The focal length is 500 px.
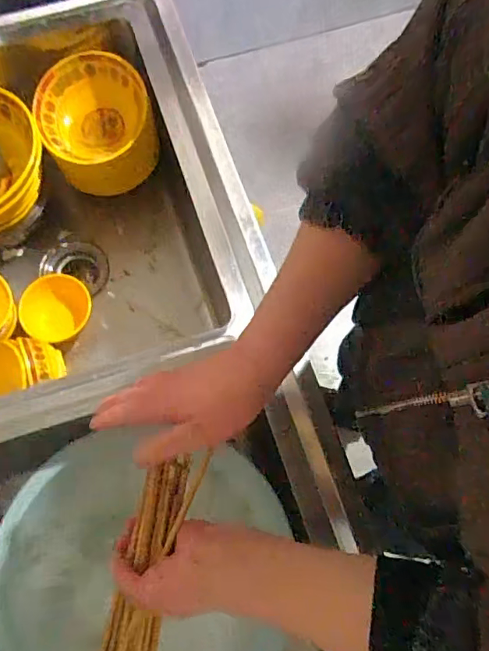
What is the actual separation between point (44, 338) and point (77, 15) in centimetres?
46.6

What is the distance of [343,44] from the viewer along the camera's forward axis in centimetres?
167.5

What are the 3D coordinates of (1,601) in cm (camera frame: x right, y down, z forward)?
(-29.3, 33.5, 57.3)

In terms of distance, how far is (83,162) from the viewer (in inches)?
29.83

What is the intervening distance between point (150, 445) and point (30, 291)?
0.483m

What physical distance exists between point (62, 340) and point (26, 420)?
0.225 m

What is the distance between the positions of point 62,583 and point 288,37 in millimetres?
1727

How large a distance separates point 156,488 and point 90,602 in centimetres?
27.6

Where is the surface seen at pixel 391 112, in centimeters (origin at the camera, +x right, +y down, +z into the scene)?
(9.2, -13.2, 33.4)

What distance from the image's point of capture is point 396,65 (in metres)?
0.319

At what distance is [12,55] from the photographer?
773 millimetres

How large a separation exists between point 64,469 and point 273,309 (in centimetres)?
38.8

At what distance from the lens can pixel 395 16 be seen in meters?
1.690

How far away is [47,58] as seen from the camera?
2.572ft

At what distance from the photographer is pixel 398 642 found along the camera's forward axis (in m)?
0.319

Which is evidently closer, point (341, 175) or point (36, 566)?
point (341, 175)

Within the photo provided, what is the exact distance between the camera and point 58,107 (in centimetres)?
79.1

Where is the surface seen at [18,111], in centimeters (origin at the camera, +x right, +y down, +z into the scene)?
(-33.7, -30.7, 75.7)

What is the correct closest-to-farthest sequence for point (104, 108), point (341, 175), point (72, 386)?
1. point (341, 175)
2. point (72, 386)
3. point (104, 108)

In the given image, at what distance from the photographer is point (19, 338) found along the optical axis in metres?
0.720

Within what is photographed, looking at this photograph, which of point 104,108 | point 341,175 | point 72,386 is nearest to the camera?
point 341,175
